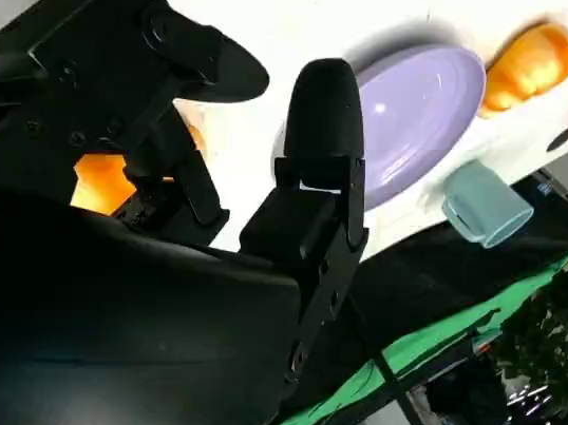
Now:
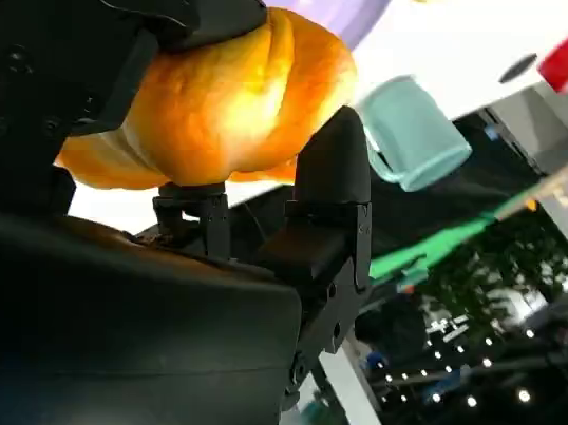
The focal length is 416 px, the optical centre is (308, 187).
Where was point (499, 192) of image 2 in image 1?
[564, 244]
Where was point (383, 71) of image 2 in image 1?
[458, 160]
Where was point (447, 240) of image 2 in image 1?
[518, 293]
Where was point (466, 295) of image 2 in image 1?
[543, 358]
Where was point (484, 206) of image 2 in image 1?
[550, 257]
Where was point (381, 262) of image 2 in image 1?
[456, 318]
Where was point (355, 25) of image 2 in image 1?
[443, 142]
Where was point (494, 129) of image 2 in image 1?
[547, 185]
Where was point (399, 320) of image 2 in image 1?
[475, 388]
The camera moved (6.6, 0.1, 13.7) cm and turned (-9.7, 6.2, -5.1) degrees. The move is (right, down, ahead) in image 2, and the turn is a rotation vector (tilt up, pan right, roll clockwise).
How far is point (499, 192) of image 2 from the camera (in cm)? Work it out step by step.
Same point in image 1: (564, 244)
Lens distortion: small
Without the rotation = (564, 244) rotated by (9.7, -6.2, 5.1) degrees = (500, 191)
Disparity in x = 500 − 499 = 1 px, too small to triangulate
Depth ≈ 98.5 cm
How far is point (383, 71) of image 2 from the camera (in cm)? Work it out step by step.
Same point in image 1: (458, 160)
Lens distortion: small
Without the rotation = (458, 160) rotated by (9.7, -6.2, 5.1) degrees = (416, 101)
Disparity in x = 416 − 383 = 33 px
Pixels from centre = 416 − 308 = 108 px
Depth = (focal length × move right − pixels from centre × move ahead) ÷ disparity = (416 × 6.6 − 108 × 13.7) ÷ 33 = (2745.6 − 1479.6) ÷ 33 = 1266 ÷ 33 = 38.4 cm
